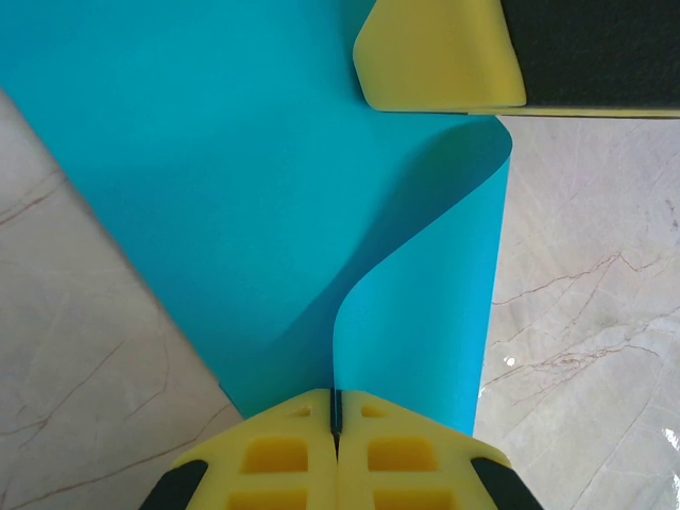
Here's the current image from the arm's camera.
(1) Check whether the spot at pixel (366,359) lies at a greater depth than the marble-look counter at pixel (595,320).
Solution: no
(2) Is the spot at pixel (235,418) in excess of 4cm from the lens?
Solution: yes
(3) Can you tell if the spot at pixel (384,256) is more than 20cm away from the camera?
Solution: no
